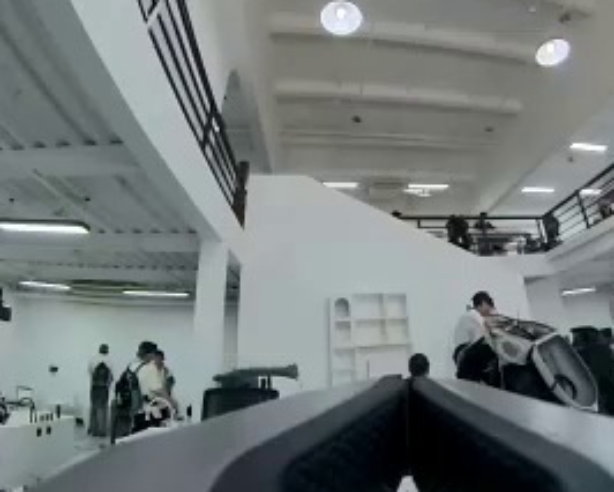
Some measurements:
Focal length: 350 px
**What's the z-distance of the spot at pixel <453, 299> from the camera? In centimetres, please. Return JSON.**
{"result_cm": 465.8}

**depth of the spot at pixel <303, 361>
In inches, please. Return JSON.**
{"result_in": 173.9}

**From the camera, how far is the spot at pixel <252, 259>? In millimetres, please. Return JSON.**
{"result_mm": 4954}

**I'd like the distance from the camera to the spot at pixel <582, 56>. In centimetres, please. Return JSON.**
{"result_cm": 475.5}

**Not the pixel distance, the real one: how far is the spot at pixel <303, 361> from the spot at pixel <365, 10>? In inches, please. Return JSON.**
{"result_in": 224.9}

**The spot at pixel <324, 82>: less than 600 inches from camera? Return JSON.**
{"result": true}

